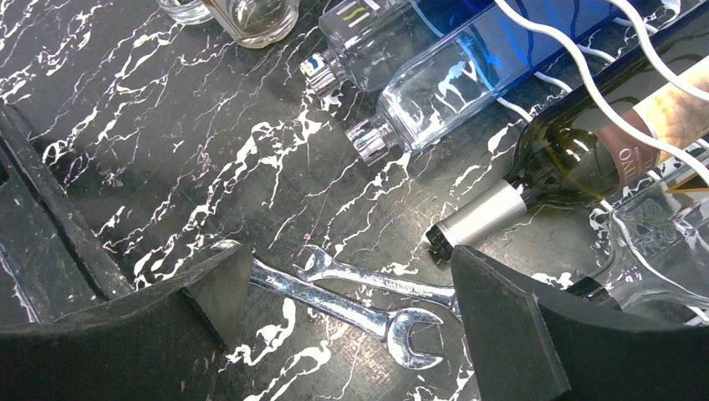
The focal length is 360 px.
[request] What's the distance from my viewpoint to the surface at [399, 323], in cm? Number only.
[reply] 29.5
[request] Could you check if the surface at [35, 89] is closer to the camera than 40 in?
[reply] yes
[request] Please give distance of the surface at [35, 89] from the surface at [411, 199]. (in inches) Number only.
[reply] 19.8
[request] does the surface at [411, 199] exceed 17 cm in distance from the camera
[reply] yes
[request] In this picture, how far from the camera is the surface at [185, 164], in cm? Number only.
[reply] 38.3
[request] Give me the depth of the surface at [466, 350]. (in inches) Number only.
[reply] 11.1
